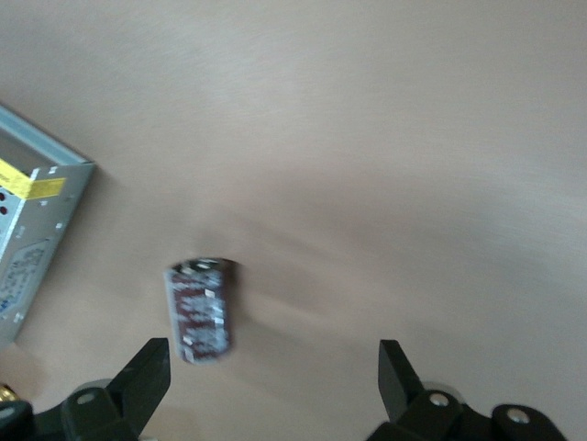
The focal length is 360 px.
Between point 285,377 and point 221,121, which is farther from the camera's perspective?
point 285,377

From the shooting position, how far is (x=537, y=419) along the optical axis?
0.094m

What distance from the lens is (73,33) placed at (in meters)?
0.174

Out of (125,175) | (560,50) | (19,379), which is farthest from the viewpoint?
(19,379)

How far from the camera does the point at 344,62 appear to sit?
0.165 meters

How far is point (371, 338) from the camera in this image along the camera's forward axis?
192mm

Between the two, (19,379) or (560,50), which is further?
(19,379)

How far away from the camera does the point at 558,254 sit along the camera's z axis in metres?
0.173

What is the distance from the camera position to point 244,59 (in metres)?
0.169

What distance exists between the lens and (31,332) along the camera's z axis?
0.214m

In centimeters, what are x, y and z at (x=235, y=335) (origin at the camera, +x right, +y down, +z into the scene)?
(-3.5, 6.3, 20.1)

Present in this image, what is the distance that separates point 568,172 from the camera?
0.542 ft

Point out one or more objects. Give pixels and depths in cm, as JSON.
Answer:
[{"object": "bare counter", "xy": [385, 137], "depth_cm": 17.0}, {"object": "grey box", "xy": [27, 239], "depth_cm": 17.1}, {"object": "capacitor", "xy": [200, 310], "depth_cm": 16.9}]

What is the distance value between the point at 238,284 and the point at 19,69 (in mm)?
157

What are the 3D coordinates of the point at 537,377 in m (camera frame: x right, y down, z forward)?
(0.129, 0.081, 0.188)

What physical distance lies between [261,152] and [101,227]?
0.099 meters

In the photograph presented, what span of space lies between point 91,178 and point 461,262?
199 millimetres
